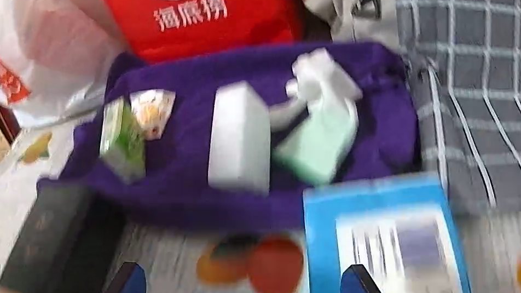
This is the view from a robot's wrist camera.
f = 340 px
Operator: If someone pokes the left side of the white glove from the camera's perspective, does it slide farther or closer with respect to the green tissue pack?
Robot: farther
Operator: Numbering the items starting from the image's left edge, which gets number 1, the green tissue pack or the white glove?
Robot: the green tissue pack
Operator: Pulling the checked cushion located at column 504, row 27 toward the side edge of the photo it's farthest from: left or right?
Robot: left
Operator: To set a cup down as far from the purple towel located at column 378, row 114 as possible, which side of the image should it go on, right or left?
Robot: left
